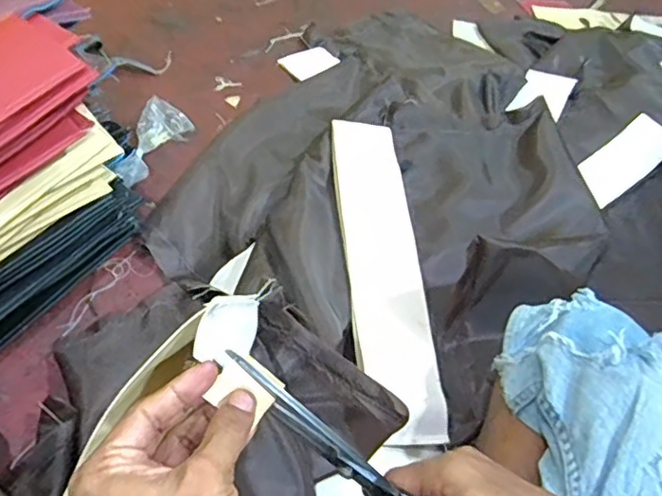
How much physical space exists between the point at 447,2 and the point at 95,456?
117.7cm

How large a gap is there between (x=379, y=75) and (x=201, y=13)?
0.380m

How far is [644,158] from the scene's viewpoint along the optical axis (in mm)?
797

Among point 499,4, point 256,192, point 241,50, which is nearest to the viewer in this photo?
point 256,192

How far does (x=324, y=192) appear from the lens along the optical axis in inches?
28.42

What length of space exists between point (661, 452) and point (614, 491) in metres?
0.047

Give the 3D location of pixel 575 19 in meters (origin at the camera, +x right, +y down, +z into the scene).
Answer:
(0.484, -0.453, 1.176)

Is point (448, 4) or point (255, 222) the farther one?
point (448, 4)

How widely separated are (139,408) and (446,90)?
0.731m

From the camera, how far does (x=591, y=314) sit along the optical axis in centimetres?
46.5

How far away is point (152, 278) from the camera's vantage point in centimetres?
70.0

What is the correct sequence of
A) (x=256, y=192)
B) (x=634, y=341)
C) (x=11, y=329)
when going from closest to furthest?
(x=634, y=341), (x=11, y=329), (x=256, y=192)

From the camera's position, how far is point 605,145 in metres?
0.817

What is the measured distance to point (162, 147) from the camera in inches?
32.57

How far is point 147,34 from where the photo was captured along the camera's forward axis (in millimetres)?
1011

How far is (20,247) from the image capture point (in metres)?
0.604

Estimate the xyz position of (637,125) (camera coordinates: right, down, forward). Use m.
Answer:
(0.426, -0.170, 0.824)

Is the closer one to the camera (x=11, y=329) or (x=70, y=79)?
(x=70, y=79)

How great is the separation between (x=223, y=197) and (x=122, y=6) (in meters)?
0.508

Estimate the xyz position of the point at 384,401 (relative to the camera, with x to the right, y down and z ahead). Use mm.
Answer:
(42, 121, 469)

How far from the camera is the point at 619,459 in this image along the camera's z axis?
405 mm

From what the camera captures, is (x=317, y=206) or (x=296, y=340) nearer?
(x=296, y=340)

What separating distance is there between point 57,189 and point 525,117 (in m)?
0.588
